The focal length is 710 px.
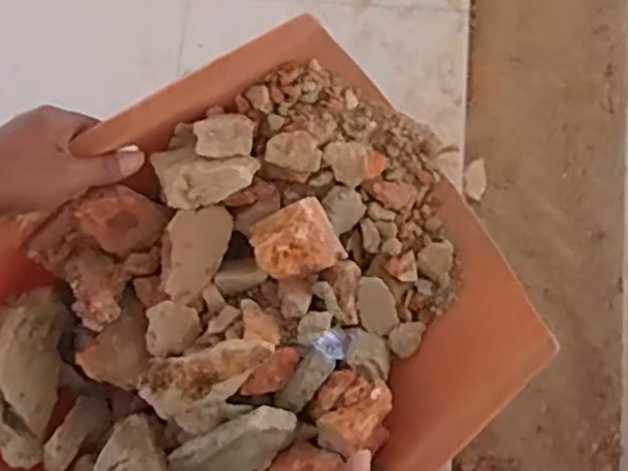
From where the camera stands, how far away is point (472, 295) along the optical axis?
55.6 centimetres

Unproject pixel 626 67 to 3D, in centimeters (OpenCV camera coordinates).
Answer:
(65.2, -35.1, 141.1)

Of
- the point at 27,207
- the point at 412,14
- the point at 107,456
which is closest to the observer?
the point at 27,207

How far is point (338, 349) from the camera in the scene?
0.538 metres

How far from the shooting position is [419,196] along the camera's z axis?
0.585 metres

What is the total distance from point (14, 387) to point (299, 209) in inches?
10.38

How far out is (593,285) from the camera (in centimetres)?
133.0

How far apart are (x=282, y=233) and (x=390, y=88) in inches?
37.83

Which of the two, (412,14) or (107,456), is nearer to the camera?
(107,456)

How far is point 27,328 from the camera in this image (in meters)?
0.571

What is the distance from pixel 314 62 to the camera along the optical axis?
0.536m

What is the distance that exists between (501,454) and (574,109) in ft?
2.280

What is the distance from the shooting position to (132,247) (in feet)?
1.859

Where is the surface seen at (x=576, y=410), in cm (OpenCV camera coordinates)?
(49.1, 32.4, 130.4)

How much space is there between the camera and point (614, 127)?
1394 millimetres

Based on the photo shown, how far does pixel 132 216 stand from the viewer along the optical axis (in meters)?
0.556

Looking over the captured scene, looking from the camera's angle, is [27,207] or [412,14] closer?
[27,207]

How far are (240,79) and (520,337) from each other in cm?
28.2

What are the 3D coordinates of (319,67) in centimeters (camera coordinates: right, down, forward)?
(0.5, -13.1, 54.0)

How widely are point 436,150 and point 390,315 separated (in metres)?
0.142

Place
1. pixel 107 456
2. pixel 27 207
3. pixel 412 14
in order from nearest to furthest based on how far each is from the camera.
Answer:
1. pixel 27 207
2. pixel 107 456
3. pixel 412 14

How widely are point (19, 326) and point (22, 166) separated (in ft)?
0.493
